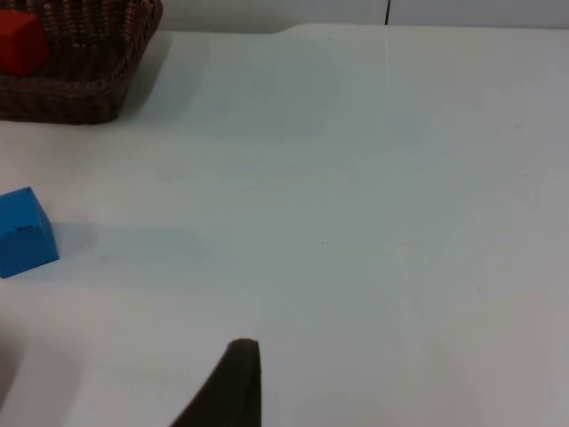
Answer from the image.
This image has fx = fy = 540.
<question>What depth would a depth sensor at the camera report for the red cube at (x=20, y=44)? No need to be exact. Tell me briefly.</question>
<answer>Around 60 cm.</answer>
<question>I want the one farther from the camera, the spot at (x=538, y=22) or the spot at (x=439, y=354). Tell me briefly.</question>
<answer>the spot at (x=538, y=22)</answer>
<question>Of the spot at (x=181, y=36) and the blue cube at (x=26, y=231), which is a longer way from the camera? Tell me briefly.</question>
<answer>Farther: the spot at (x=181, y=36)</answer>
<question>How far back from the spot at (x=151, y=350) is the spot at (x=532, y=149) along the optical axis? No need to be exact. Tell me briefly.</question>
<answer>14 cm, approximately.</answer>
